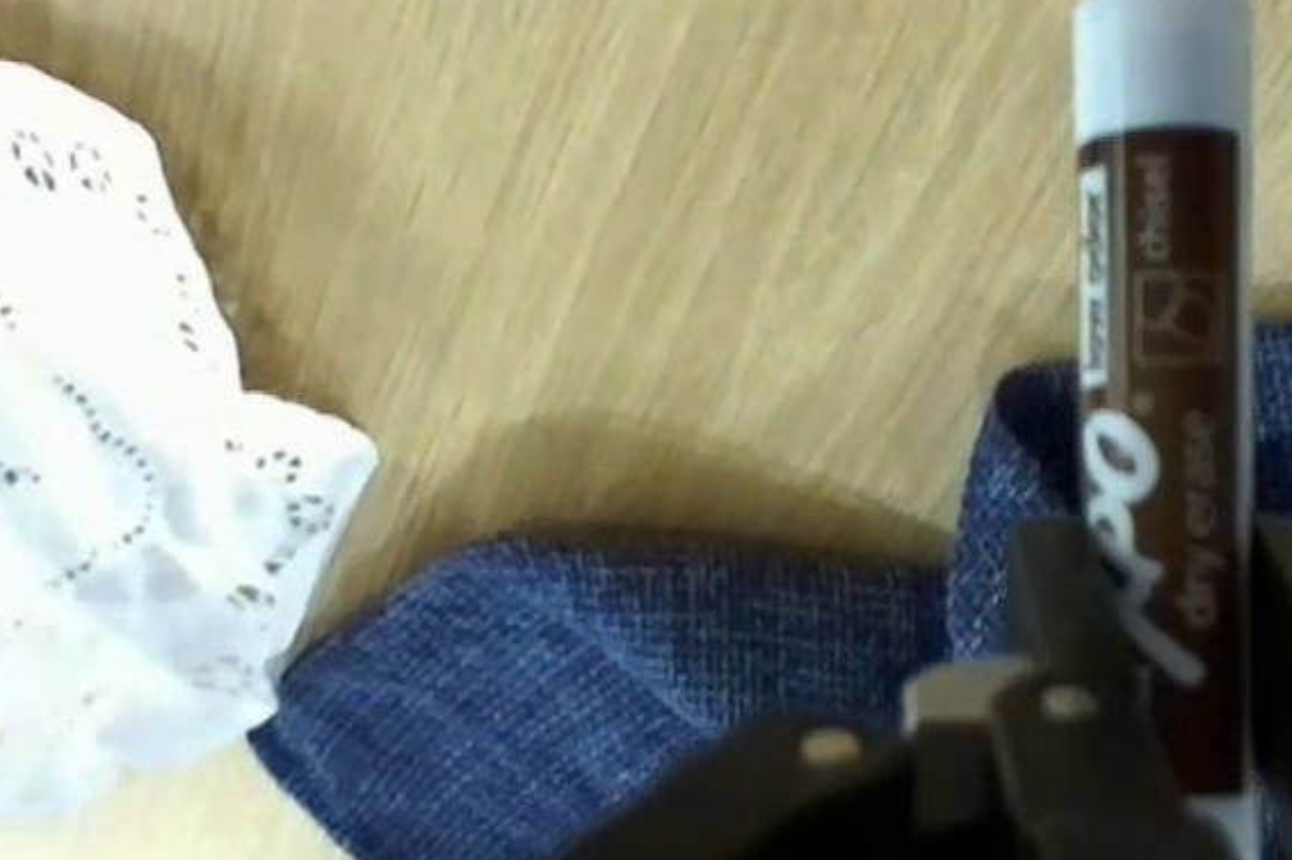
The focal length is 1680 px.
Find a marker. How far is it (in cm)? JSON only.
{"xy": [1165, 28], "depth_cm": 15.0}
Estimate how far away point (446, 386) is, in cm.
36.6
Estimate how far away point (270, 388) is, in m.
0.380
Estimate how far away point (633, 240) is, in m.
0.336
